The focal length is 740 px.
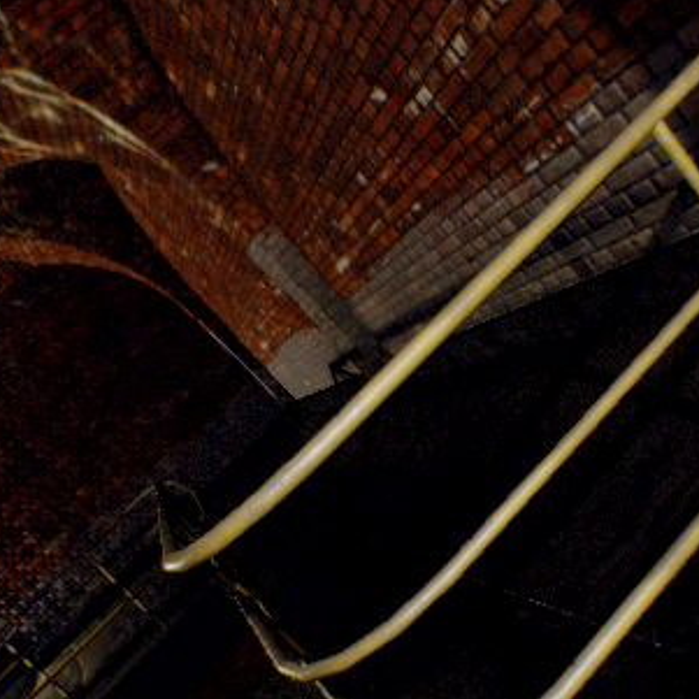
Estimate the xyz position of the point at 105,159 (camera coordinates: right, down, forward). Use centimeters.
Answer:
(-211, -157, 693)

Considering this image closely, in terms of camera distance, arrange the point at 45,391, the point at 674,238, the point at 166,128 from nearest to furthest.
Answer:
the point at 674,238, the point at 166,128, the point at 45,391

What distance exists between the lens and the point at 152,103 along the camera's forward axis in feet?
20.3

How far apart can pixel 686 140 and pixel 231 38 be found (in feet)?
9.88

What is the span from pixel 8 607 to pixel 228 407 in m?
4.08

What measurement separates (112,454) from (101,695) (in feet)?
11.5

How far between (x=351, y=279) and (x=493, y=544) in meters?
3.10

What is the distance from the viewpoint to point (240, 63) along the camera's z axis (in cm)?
498

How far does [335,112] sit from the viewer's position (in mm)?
4500

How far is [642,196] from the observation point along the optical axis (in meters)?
3.10

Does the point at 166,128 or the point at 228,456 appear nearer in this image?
the point at 166,128

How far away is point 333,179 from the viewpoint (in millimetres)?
5110

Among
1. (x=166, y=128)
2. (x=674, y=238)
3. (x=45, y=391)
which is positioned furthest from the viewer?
(x=45, y=391)

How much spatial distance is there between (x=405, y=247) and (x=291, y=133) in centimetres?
103

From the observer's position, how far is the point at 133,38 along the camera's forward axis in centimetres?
600

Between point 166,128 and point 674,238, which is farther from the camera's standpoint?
point 166,128

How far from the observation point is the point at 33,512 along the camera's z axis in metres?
10.1

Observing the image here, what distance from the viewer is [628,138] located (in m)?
1.70

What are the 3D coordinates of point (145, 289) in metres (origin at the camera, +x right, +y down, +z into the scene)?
(-2.89, -0.74, 10.98)

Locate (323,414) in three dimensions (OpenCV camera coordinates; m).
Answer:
(-0.31, 0.89, 9.40)

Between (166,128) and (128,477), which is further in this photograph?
(128,477)

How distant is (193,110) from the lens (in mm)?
6097

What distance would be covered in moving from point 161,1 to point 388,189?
1.97 metres
